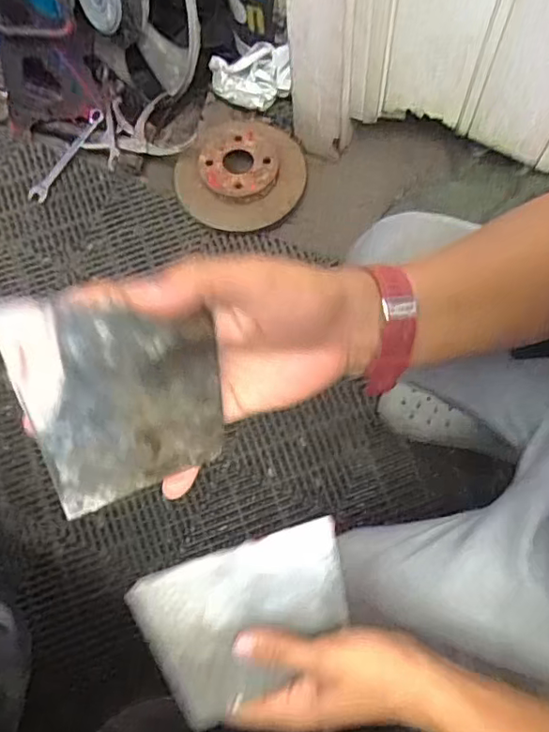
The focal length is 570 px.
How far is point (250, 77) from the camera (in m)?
0.972
